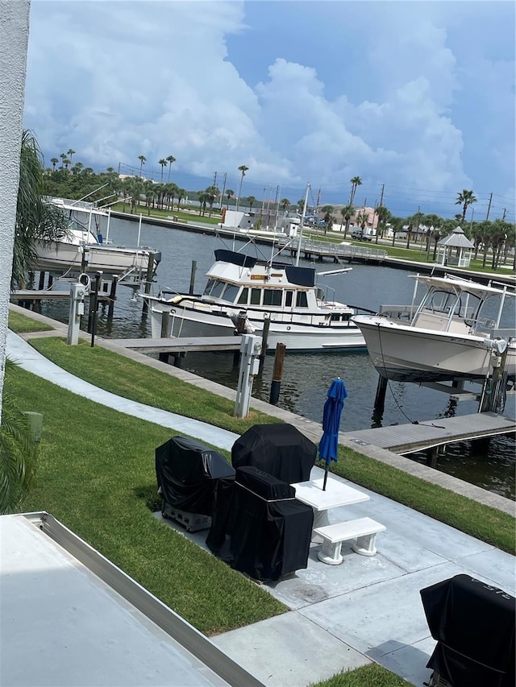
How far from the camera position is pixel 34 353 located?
17.9 metres

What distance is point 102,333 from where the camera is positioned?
99.6 ft

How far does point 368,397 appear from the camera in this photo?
25.2m

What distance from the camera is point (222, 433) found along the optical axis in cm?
1311

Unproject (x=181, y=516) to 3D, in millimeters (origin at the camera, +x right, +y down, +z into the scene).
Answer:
(-908, 2065, 8633)

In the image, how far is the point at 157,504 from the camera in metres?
9.19

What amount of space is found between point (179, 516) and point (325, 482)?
1.81 metres

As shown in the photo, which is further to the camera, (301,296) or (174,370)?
(301,296)

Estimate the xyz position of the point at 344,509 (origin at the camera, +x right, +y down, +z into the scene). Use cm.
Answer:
(119, 228, 995)

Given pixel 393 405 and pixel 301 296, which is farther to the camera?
pixel 301 296

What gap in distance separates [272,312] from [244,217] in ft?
47.1

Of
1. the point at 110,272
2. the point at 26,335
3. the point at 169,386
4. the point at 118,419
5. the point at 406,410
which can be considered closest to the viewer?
the point at 118,419

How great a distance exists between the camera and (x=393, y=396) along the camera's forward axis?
25.5m

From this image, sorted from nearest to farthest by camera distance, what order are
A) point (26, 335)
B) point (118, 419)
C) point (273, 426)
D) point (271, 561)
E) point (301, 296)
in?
1. point (271, 561)
2. point (273, 426)
3. point (118, 419)
4. point (26, 335)
5. point (301, 296)

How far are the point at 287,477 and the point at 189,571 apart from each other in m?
2.17

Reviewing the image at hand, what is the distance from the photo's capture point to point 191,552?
25.8ft

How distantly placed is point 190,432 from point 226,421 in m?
1.18

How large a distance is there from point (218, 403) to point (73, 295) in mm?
5399

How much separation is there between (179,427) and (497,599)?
828 centimetres

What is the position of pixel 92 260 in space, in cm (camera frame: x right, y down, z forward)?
(-880, -441, 3850)

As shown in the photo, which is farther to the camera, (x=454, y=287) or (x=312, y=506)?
(x=454, y=287)

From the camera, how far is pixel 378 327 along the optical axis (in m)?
23.7

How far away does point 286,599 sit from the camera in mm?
7367
